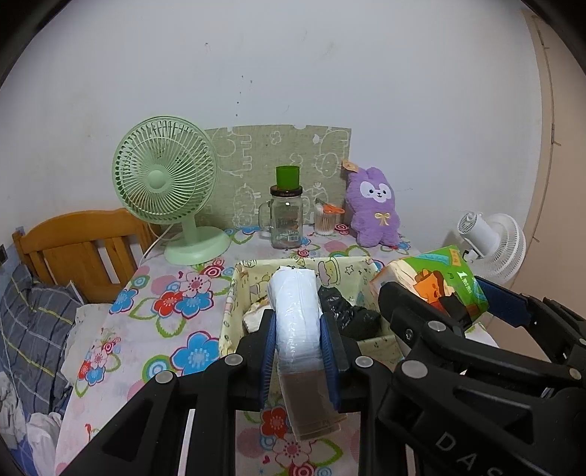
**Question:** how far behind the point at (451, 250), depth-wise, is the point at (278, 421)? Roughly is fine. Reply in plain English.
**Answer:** Subtracting the depth of the point at (451, 250) from that of the point at (278, 421) gives 7 cm.

